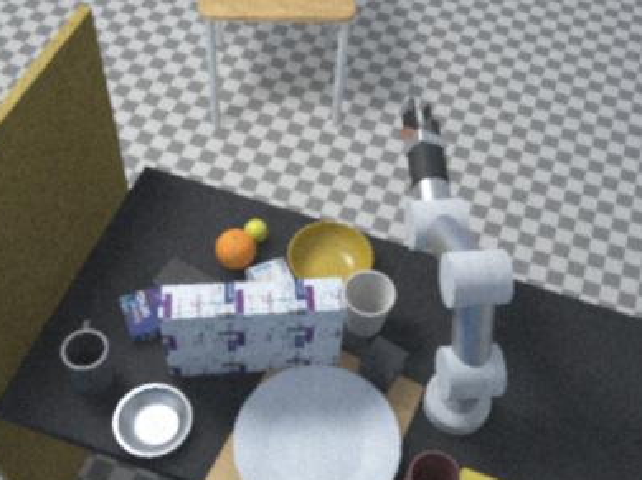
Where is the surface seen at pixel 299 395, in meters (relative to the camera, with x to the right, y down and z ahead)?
(-0.036, 0.259, 1.414)

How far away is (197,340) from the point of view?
1.34 metres

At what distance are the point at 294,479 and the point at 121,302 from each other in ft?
1.41

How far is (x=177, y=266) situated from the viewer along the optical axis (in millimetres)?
1548

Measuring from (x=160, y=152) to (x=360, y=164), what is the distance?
618 millimetres

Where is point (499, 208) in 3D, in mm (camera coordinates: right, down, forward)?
(545, -96, 2568)

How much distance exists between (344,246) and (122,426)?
51.0 centimetres

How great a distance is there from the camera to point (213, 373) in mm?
1435

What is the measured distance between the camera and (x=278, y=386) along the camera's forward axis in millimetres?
1411

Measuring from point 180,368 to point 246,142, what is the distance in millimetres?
1360

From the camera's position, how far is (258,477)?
1.32 metres

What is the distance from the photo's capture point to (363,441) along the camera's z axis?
4.515 feet

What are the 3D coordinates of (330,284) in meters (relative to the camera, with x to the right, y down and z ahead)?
(0.016, 0.070, 1.325)

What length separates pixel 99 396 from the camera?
1.40m

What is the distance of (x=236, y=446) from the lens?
52.89 inches

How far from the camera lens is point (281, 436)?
1.37m
